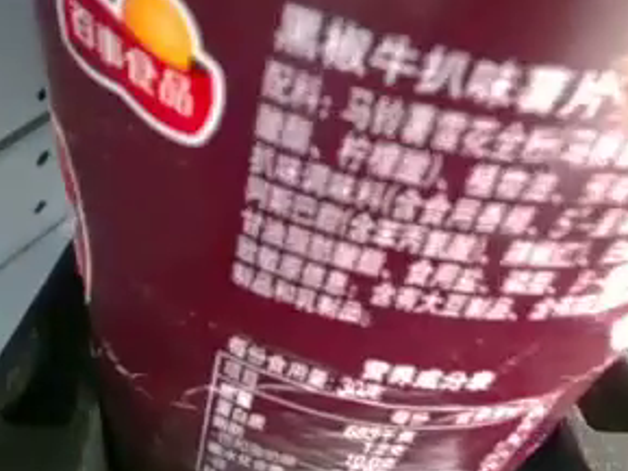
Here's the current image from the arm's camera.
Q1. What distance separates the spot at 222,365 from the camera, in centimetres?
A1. 6.0

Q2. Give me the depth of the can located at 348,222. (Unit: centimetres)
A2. 4.6

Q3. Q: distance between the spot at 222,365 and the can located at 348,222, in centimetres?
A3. 2.0

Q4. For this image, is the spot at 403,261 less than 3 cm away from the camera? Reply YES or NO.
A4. NO

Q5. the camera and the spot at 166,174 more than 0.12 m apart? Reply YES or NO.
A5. NO

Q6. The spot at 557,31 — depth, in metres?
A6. 0.037

